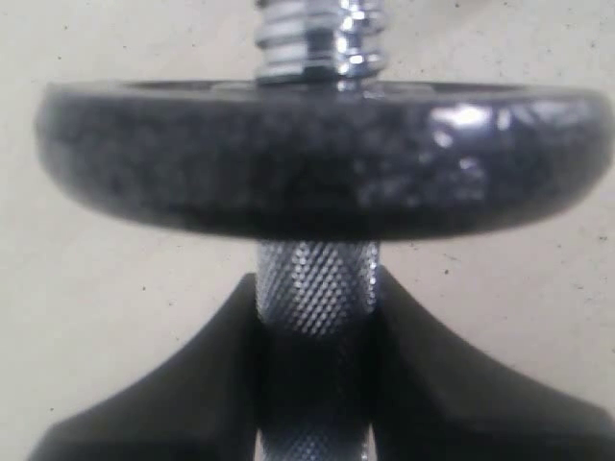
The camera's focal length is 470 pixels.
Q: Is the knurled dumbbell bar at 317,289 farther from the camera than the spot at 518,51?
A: no
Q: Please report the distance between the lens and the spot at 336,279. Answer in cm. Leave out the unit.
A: 9.4
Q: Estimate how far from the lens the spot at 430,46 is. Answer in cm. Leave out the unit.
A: 19.6
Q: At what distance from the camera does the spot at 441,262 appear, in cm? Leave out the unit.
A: 18.3
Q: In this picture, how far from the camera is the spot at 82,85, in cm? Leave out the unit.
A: 27.0
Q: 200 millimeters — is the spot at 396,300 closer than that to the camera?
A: yes
